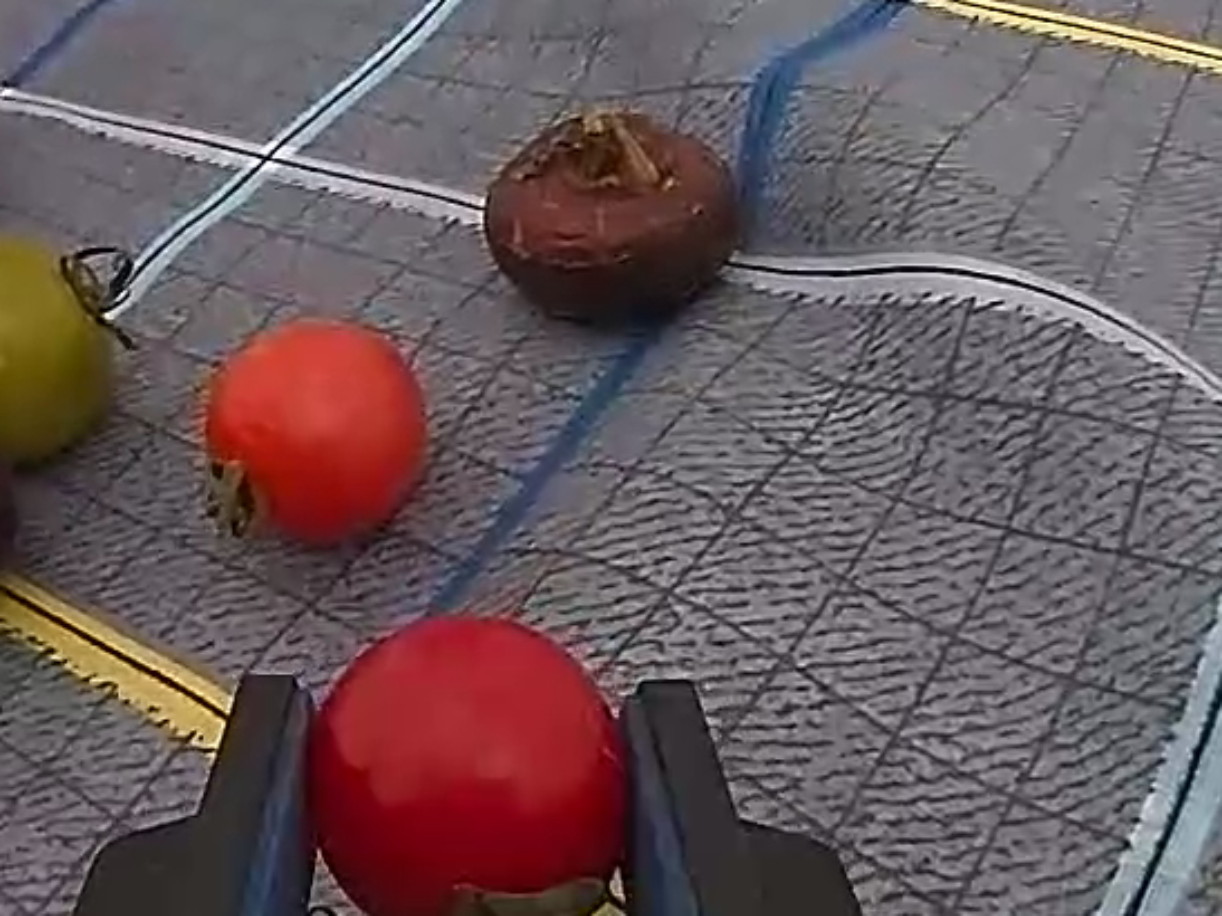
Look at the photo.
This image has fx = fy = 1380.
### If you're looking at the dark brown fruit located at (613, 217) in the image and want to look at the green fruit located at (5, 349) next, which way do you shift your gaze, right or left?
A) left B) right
A

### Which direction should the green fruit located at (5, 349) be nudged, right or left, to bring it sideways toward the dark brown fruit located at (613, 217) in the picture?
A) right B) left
A

